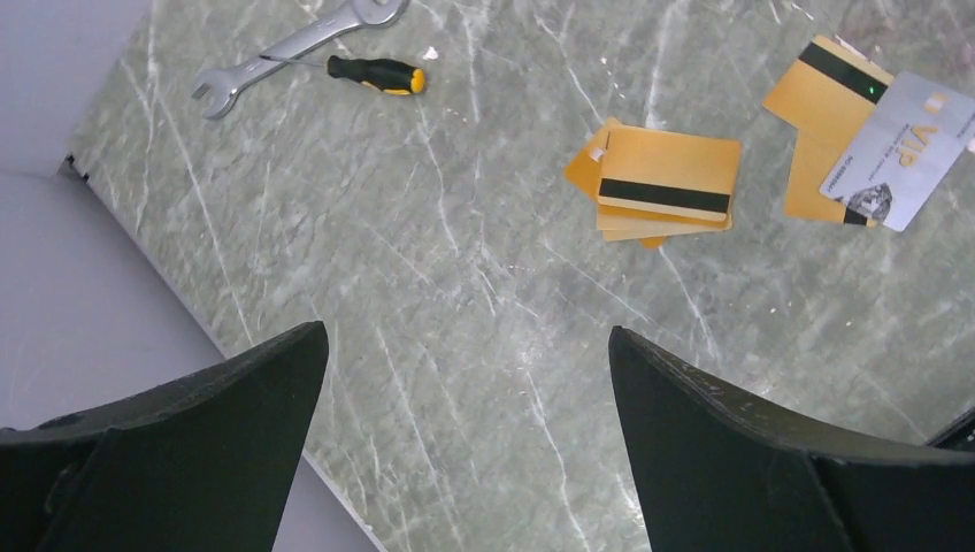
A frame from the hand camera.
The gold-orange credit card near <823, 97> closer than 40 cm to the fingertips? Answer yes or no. Yes.
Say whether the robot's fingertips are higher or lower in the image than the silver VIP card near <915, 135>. Lower.
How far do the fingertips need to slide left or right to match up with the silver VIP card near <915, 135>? Right by 26.8 cm.
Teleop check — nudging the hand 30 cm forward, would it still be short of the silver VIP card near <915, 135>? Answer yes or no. No.
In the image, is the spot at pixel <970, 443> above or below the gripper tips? Below.
